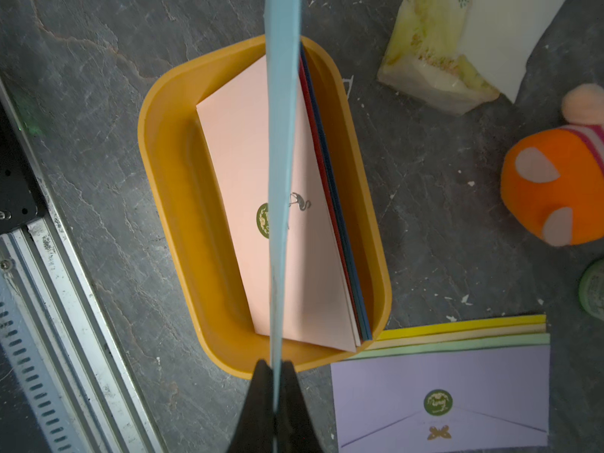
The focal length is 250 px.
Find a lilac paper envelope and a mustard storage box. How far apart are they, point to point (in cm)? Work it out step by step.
Lilac paper envelope: at (492, 382), depth ≈ 26.8 cm
Mustard storage box: at (174, 153), depth ≈ 24.6 cm
Offset in the image plane ≈ 39.4 cm
Depth offset = 26.8 - 24.6 = 2.2 cm
Straight-line distance = √(offset in the image plane² + depth offset²) = √(39.4² + 2.2²) = 39.5 cm
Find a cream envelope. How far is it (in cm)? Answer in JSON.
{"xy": [235, 110], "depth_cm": 20.8}
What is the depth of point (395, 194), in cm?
25.8
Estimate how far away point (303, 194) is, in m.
0.19
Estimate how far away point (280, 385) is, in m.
0.08
